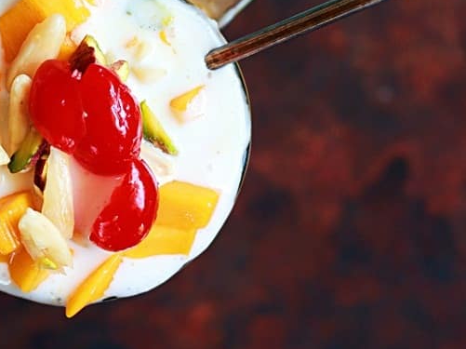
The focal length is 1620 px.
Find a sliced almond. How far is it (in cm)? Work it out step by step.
Pixel: (59, 193)
Edge pixels: (55, 148), (63, 236)
Size in the image = sqrt((63 - 55)**2 + (236 - 148)**2) = 88 px
Physical size ~ 1.9 cm
Distance = focal length * physical size / size in the image = 1620 * 1.9 / 88 = 35.0 cm
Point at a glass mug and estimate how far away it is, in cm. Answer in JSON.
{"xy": [216, 10], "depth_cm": 40.1}
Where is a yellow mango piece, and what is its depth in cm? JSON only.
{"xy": [41, 8], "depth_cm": 36.7}
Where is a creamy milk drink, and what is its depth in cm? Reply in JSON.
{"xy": [79, 135], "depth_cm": 34.8}
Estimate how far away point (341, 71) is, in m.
0.45
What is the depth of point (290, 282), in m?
0.45
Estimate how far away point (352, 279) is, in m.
0.45
